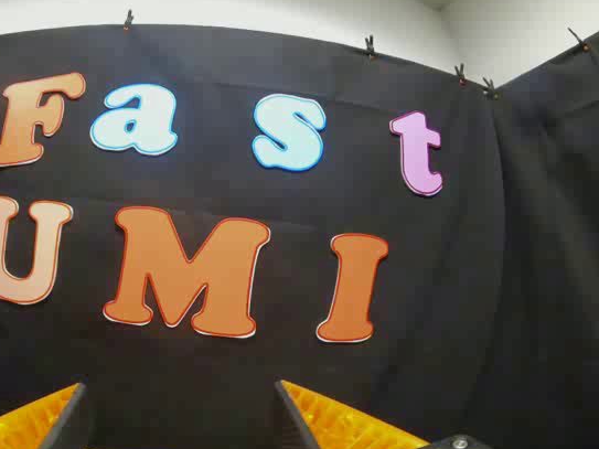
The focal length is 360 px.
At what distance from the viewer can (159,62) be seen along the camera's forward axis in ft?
2.774

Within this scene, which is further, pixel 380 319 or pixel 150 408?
pixel 380 319

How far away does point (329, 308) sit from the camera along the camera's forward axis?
85.2 cm

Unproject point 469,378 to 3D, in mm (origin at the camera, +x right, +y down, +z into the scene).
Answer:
(572, 513, 940)

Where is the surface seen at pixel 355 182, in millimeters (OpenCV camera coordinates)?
(147, -120, 915)

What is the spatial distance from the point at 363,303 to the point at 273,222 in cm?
32.2

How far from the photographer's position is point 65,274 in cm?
70.4

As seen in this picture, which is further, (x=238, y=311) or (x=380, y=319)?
(x=380, y=319)

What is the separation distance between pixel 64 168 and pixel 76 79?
308 mm

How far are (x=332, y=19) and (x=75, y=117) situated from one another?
0.932m

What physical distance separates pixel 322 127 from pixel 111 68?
0.600 meters

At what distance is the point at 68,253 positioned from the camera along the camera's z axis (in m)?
0.713

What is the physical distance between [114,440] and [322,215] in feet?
2.758

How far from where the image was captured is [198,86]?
2.815 feet

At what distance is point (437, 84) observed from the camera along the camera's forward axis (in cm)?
107.0

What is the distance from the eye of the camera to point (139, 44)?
0.841 m

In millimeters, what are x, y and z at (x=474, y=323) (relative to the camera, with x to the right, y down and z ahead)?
(550, 316, 960)

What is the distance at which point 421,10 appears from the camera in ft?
4.055

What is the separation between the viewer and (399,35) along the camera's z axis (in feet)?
3.759

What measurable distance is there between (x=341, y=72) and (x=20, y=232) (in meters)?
1.010
